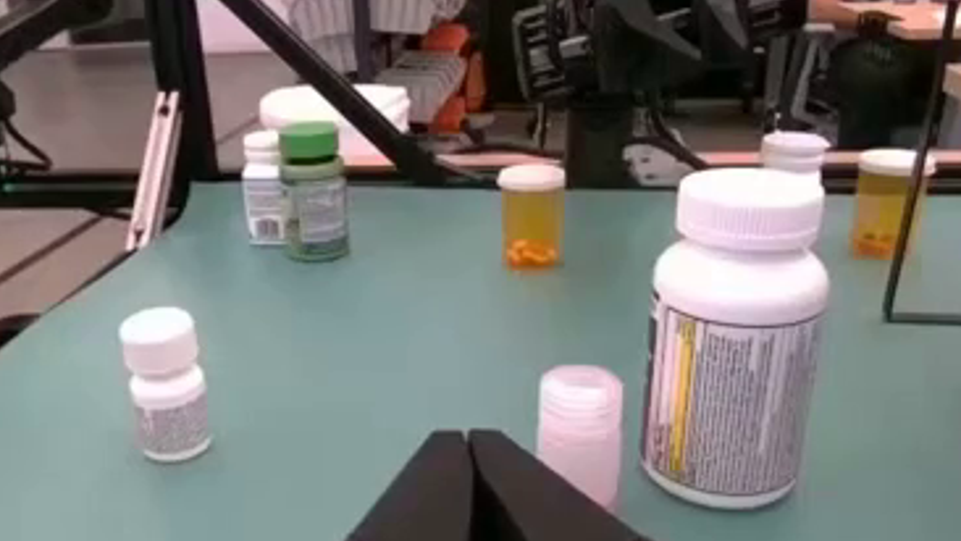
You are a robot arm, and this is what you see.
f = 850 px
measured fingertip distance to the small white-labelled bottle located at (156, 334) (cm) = 29.5
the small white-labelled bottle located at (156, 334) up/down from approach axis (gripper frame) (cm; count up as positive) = -8.6
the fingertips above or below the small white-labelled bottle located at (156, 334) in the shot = below
